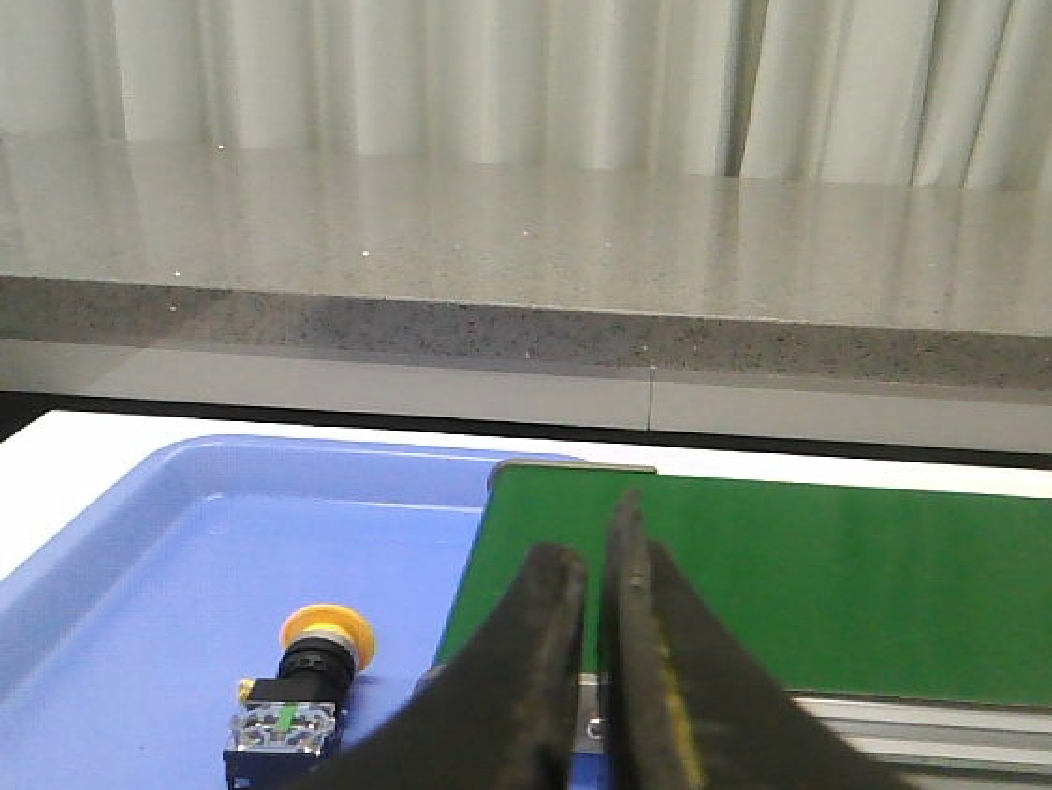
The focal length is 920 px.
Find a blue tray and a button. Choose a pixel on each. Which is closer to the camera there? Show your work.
Blue tray: pixel (113, 601), depth ≈ 43.3 cm
Button: pixel (302, 693), depth ≈ 34.6 cm
Comparison: 34.6 < 43.3
Answer: button
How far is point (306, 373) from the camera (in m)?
0.629
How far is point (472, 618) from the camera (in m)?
0.342
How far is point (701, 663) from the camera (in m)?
0.084
